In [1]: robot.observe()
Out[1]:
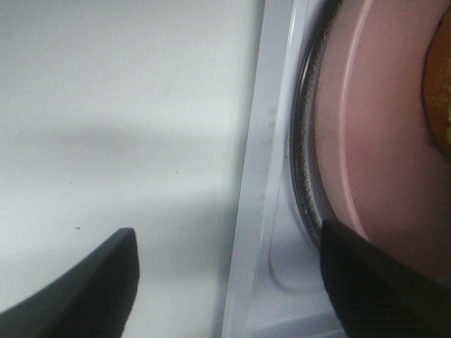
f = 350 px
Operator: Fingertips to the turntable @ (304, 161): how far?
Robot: The turntable @ (304, 161) is 8.3 centimetres away.
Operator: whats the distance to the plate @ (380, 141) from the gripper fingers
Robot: That's about 13.0 centimetres.
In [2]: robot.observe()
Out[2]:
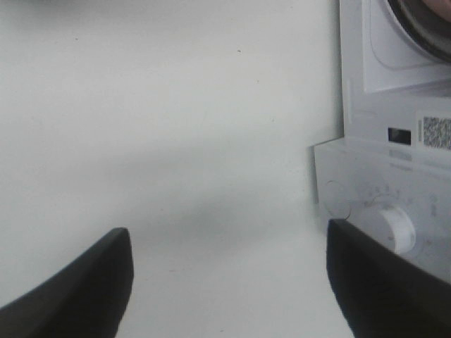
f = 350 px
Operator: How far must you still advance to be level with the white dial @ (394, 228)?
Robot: Something like 10.1 centimetres.
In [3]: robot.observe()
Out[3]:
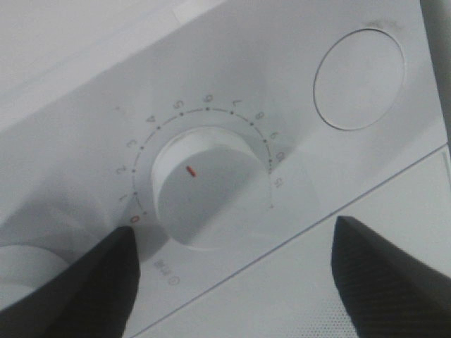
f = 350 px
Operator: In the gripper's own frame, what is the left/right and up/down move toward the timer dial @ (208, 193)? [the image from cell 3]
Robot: Shift 0.6 centimetres to the left and 2.4 centimetres up.
